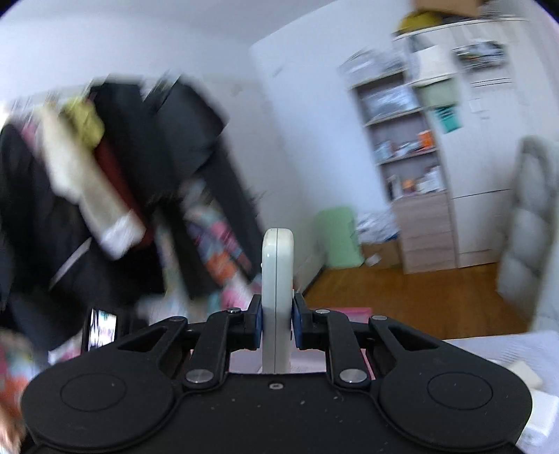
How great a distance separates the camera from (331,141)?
2.13 metres

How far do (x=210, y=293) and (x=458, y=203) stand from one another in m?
1.67

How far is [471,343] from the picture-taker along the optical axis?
27.7cm

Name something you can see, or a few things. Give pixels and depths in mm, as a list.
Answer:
- cream plastic remote control [277, 279]: 117 mm

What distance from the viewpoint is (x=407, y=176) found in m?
1.78

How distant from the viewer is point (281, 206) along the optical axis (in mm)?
2216

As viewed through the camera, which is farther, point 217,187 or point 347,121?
point 347,121

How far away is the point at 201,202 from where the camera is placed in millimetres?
1167

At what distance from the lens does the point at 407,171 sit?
176.8cm

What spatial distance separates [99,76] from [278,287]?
160.9 centimetres

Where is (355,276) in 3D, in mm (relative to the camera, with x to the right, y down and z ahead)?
(714, 288, 2228)

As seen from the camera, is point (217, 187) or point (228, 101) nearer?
point (217, 187)

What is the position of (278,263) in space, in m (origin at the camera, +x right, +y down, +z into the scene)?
(0.002, 0.009, 0.117)

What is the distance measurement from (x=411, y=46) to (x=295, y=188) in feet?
5.40

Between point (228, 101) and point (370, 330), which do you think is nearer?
point (370, 330)

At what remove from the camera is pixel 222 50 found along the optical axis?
1.79 m

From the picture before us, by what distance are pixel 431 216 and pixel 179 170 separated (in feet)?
5.45

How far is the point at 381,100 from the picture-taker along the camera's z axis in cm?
153.0
